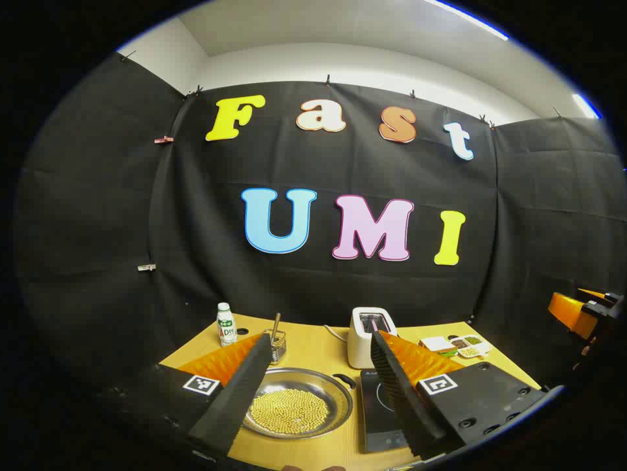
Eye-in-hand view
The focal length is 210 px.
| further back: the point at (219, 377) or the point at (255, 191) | point at (255, 191) |
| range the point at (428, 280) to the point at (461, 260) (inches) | 9.2 |
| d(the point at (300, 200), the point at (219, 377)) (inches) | 34.5 |
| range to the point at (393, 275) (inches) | 36.1 |
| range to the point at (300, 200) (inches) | 36.0 |
